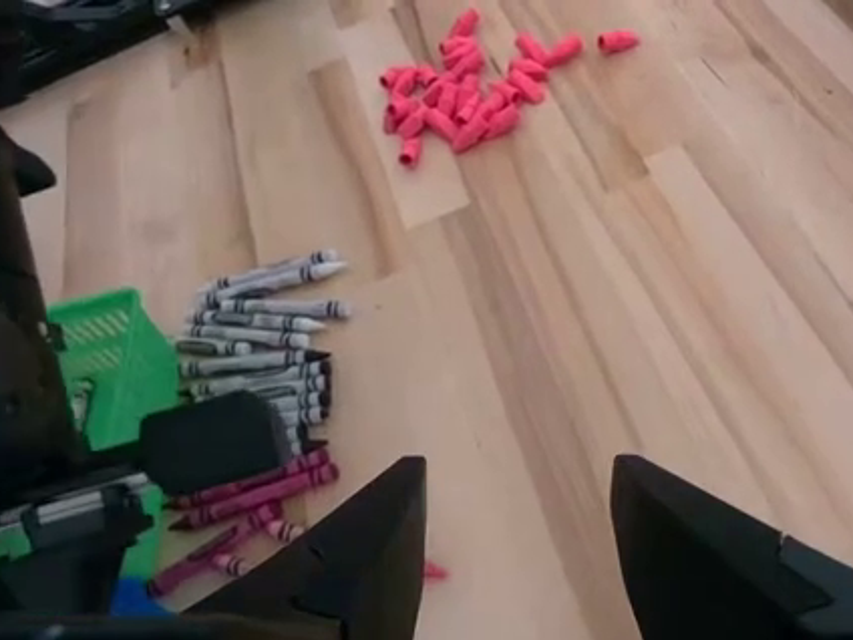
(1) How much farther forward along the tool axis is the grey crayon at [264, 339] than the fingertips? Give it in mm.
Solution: 250 mm
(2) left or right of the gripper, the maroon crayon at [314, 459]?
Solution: left
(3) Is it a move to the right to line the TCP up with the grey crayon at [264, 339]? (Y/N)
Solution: N
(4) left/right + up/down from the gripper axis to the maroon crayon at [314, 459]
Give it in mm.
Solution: 84 mm to the left and 102 mm down
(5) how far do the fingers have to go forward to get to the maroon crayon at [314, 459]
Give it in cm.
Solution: 19.2 cm
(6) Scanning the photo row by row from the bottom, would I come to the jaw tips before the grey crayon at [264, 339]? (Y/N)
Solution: Y
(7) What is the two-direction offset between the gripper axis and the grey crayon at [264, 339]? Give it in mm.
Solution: 121 mm to the left and 58 mm down
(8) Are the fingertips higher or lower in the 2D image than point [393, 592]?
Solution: higher
